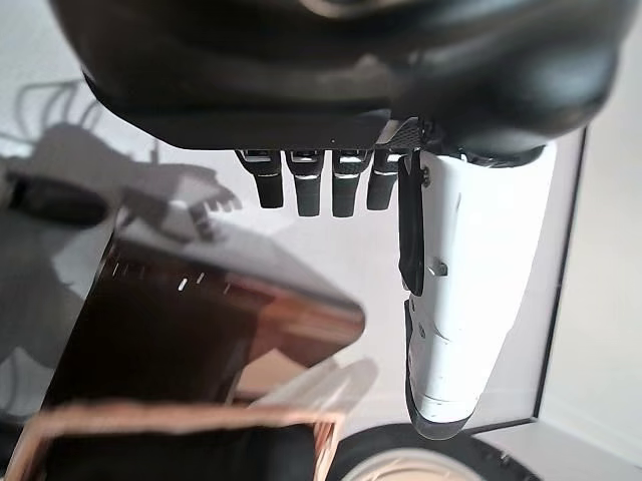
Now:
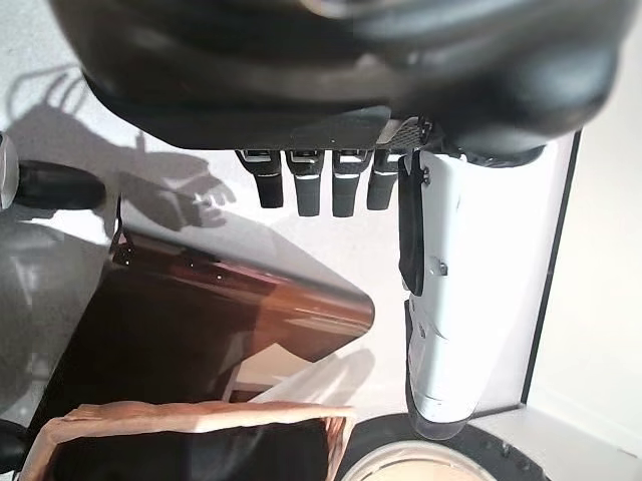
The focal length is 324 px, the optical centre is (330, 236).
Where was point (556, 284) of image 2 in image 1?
[565, 292]
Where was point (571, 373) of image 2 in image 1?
[583, 384]
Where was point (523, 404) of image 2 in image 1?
[534, 418]
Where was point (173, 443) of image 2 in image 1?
[156, 444]
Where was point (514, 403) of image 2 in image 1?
[525, 417]
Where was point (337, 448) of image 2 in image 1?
[326, 453]
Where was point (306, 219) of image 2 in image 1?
[306, 224]
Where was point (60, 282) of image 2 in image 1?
[64, 292]
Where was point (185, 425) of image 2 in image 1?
[166, 426]
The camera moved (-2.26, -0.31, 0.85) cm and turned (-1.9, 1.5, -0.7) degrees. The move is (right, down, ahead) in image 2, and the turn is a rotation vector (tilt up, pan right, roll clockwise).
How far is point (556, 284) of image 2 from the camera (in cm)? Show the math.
Same point in image 1: (565, 292)
Lens distortion: small
Without the rotation = (565, 292) rotated by (1.9, -1.5, 0.7) degrees = (551, 283)
Disparity in x = 551 - 556 = -5 px, too small to triangulate
Depth ≈ 173.3 cm
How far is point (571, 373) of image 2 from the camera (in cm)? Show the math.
Same point in image 1: (583, 384)
Lens distortion: small
Without the rotation = (583, 384) rotated by (1.9, -1.5, 0.7) degrees = (564, 371)
Disparity in x = 564 - 571 = -7 px, too small to triangulate
Depth ≈ 158.5 cm
